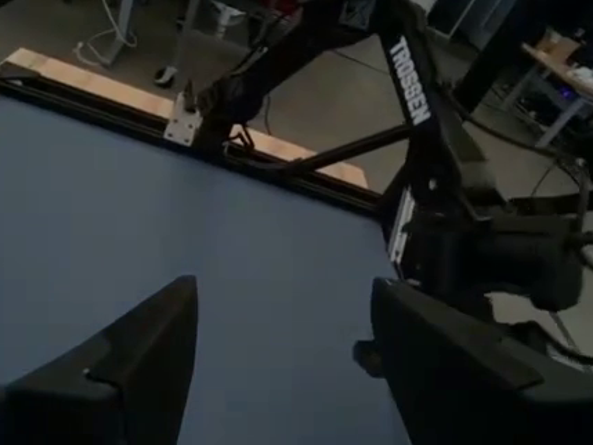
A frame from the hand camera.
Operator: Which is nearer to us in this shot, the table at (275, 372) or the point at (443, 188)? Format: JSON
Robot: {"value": "point at (443, 188)"}
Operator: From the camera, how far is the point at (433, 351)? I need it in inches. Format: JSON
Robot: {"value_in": 3.2}
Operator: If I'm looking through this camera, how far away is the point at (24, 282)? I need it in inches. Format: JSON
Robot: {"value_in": 18.5}
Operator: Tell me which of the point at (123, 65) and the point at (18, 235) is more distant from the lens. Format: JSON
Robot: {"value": "point at (123, 65)"}
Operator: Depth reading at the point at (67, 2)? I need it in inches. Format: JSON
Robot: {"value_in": 124.3}
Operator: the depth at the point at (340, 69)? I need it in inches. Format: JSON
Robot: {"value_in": 174.9}
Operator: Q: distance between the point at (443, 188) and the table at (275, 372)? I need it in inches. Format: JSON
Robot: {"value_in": 11.2}
